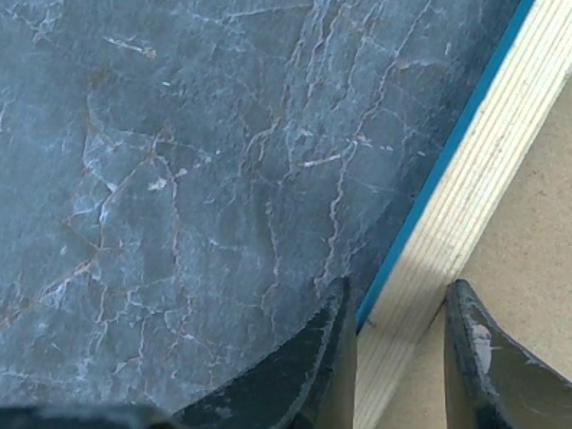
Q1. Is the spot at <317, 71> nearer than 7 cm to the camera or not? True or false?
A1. False

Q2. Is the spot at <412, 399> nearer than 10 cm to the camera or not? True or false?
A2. False

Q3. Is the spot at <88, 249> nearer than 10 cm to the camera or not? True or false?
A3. False

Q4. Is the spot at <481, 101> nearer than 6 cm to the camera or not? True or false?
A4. False

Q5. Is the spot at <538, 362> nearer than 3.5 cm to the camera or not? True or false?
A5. False

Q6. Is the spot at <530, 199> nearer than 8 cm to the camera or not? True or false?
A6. False

